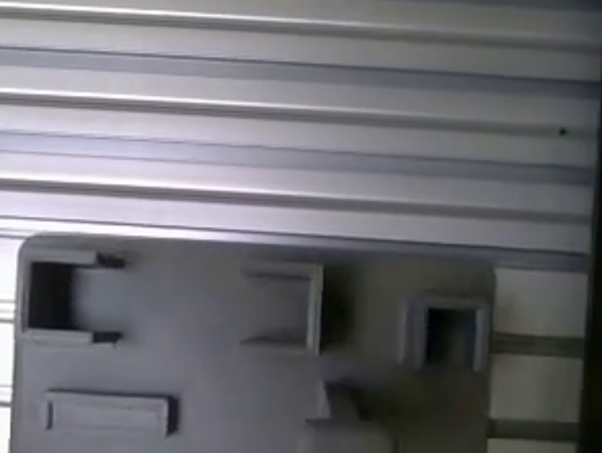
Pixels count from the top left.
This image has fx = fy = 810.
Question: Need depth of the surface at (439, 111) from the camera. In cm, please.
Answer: 38.2 centimetres.

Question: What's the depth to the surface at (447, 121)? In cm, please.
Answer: 38.2 centimetres.

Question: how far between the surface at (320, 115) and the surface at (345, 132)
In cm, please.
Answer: 1.4 centimetres.

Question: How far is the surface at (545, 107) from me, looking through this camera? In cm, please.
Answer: 38.1 centimetres.

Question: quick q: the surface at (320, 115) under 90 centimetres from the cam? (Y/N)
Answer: Y.

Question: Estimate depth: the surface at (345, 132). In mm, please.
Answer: 383 millimetres.

